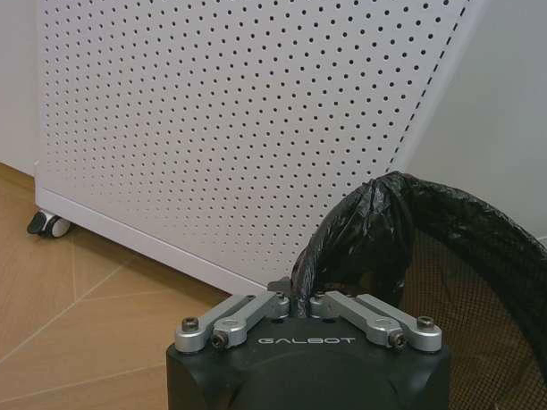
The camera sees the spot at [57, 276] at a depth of 57.1 centimeters.
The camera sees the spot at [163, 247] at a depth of 58.4 centimeters.
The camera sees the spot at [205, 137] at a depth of 48.9 centimeters.
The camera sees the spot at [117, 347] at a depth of 49.6 centimeters.
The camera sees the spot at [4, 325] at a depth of 47.7 centimeters.
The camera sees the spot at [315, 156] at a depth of 45.5 centimeters.
